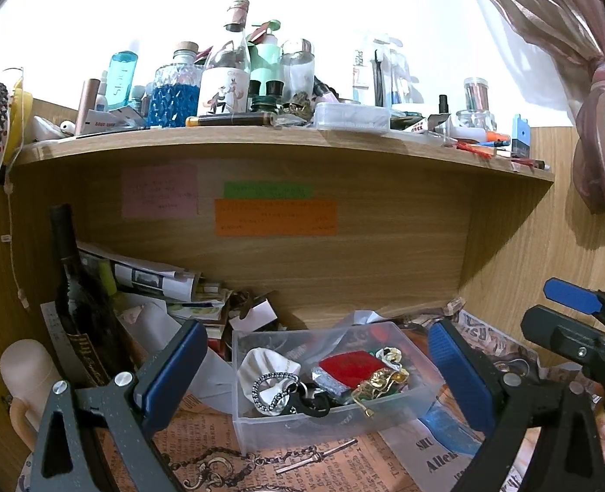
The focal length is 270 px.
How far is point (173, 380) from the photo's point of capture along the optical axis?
2.89 inches

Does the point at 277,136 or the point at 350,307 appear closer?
the point at 277,136

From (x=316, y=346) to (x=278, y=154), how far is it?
302 mm

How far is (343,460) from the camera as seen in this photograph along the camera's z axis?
233 millimetres

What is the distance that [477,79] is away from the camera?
366 mm

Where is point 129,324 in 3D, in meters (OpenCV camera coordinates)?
(-0.211, 0.094, 0.264)

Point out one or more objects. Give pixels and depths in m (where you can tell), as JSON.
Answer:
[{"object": "white cloth pouch", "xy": [262, 368], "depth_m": 0.323}, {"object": "wooden shelf", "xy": [275, 139], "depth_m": 0.211}, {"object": "gold ornament", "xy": [379, 383], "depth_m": 0.270}, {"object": "pink curtain", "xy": [601, 139]}, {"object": "clear plastic box", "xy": [275, 426]}, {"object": "dark wine bottle", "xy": [77, 296]}]

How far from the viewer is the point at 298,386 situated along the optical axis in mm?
264

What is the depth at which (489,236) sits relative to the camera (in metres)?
0.456

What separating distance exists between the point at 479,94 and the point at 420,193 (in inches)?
9.90

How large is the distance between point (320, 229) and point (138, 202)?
32.9cm

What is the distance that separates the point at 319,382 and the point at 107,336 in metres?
0.266

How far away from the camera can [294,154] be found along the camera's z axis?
307mm

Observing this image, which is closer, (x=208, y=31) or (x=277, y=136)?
(x=277, y=136)

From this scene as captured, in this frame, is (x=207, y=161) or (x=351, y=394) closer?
(x=351, y=394)

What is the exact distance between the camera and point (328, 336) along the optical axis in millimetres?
410

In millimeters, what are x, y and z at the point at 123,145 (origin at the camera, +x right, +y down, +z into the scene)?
(-160, -88, 185)

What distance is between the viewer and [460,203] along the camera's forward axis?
19.79 inches
